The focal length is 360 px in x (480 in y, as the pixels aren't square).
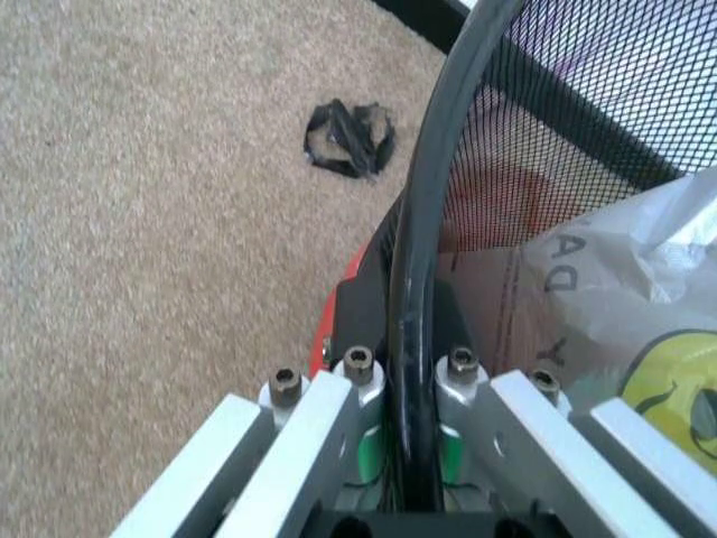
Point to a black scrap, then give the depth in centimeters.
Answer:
[350,136], 37.2 centimeters

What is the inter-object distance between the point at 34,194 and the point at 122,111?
0.080 meters

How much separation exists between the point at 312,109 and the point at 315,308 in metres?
0.152

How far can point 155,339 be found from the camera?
27.6 centimetres

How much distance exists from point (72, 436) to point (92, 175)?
14.7cm

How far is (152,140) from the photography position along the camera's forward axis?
304 mm

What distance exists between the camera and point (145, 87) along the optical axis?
12.21 inches

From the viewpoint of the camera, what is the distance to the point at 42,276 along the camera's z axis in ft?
0.849

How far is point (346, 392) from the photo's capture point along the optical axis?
79 millimetres

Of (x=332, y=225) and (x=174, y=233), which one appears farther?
(x=332, y=225)

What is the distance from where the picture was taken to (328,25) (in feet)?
1.286

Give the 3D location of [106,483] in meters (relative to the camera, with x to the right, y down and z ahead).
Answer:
(-0.174, 0.111, 0.249)

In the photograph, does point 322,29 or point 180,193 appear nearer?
point 180,193

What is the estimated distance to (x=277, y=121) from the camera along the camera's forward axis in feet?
1.141

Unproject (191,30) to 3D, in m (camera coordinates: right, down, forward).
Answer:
(-0.156, -0.168, 0.335)

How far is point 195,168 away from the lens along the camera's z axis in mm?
312

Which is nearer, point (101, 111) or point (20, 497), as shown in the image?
point (20, 497)
